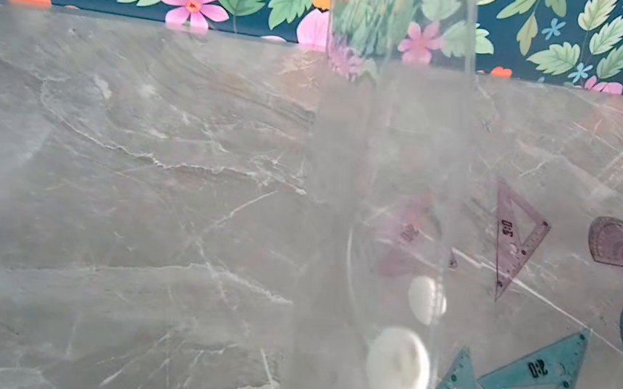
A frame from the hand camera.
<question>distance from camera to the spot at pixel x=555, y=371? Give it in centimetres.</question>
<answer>about 35.9 cm</answer>
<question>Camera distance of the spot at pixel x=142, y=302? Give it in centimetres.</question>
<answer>about 32.6 cm</answer>
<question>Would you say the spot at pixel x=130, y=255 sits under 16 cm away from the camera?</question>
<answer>no</answer>
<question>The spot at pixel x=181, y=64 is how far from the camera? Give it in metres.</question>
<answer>about 0.447 m</answer>
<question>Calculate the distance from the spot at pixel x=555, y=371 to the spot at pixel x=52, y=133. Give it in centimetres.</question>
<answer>about 40.5 cm</answer>
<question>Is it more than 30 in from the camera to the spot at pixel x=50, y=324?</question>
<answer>no</answer>
